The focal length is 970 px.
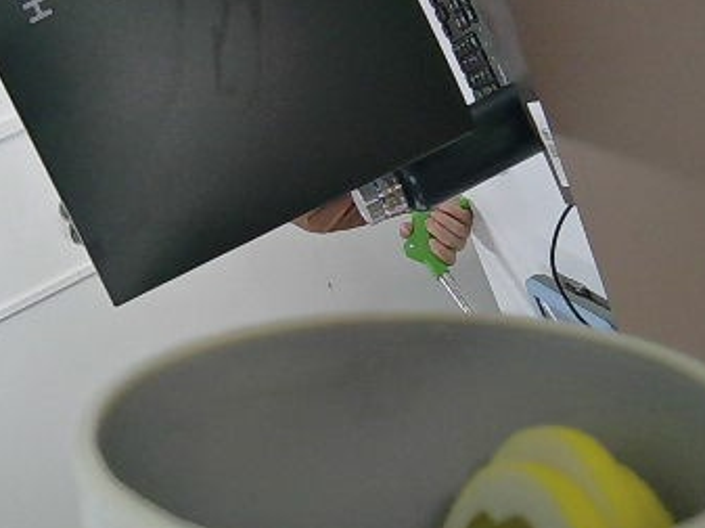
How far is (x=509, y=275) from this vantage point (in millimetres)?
1403

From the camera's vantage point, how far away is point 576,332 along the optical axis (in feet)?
0.50

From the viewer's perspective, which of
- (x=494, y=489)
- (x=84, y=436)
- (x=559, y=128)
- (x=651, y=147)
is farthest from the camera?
(x=559, y=128)

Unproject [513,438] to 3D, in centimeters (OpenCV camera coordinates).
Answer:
(2.4, 2.7, 14.8)

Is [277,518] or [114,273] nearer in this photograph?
[277,518]

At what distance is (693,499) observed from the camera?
140 mm

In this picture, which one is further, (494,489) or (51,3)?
(51,3)

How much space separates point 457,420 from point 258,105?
0.61 metres

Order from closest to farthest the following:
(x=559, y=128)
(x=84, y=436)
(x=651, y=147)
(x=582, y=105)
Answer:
(x=84, y=436), (x=651, y=147), (x=582, y=105), (x=559, y=128)

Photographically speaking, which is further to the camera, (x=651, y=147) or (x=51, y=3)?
(x=51, y=3)

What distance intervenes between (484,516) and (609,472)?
0.84 inches

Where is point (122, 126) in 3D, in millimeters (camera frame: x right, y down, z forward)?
(-172, -103, 719)

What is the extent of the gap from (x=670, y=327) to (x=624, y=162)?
0.14m

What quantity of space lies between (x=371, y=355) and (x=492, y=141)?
0.75 meters

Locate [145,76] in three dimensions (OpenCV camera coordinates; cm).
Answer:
(-15.6, -14.1, 72.2)

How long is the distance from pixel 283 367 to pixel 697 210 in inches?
18.71

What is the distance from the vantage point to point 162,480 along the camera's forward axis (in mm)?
141

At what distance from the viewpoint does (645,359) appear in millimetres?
149

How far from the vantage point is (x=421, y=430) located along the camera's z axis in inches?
6.08

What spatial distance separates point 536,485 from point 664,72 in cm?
44.3

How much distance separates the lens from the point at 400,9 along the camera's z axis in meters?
0.76

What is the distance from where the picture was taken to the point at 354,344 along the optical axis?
6.02 inches

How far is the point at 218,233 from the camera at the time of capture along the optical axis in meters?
0.73
